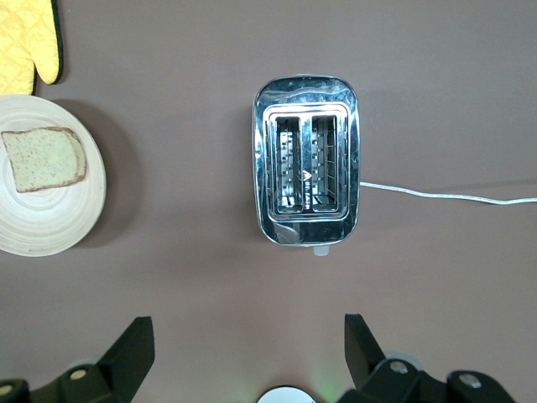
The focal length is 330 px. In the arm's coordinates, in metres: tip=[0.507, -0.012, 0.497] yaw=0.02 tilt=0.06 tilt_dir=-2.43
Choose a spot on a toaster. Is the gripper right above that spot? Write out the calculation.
Toaster: pixel (307, 171)
Going straight down, the gripper lands at: (270, 209)
Offset right in the picture ≈ 0.055 m
Offset up in the picture ≈ 0.056 m
Picture right, in the arm's axes = (cos(yaw), sin(yaw)) = (cos(0.02), sin(0.02)) = (1.000, 0.020)
Picture up, in the arm's axes = (-sin(yaw), cos(yaw)) = (-0.020, 1.000)
Move = offset right * picture right + offset up * picture up = 0.055 * (1.000, 0.020) + 0.056 * (-0.020, 1.000) = (0.054, 0.057) m
New position = tip + move = (0.507, -0.012) + (0.054, 0.057) = (0.561, 0.045) m
Length of the move = sqrt(0.054^2 + 0.057^2) = 0.079 m
Lined up (within 0.02 m)? 0.079 >= 0.02, so no
